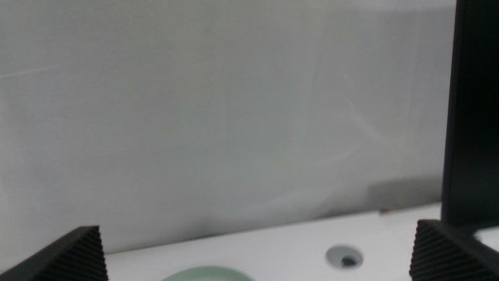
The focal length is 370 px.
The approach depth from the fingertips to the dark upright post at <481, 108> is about 30.1 cm.
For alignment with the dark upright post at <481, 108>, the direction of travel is right.
